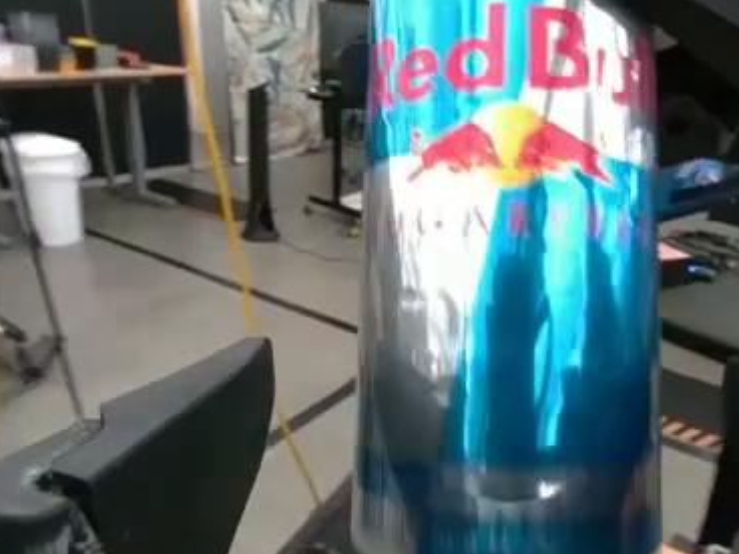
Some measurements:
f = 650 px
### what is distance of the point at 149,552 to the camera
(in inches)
Approx. 2.9 inches

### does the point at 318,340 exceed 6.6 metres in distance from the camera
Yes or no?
No

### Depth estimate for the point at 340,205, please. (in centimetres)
Approx. 455.8 centimetres

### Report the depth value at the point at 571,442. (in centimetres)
Approx. 9.2 centimetres

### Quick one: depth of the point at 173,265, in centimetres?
Approx. 389.9 centimetres

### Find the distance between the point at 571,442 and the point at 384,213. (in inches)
Approx. 1.8 inches

